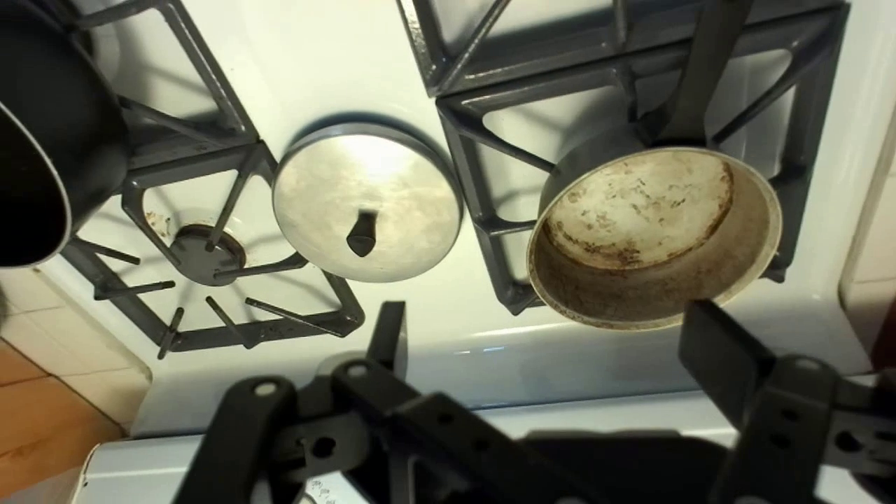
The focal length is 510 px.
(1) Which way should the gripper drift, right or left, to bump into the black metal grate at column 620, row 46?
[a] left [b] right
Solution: [b]
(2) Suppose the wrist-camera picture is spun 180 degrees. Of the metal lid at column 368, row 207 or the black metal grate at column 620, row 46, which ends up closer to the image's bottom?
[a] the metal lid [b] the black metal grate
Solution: [b]
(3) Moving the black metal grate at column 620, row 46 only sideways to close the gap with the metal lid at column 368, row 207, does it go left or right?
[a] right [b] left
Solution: [b]
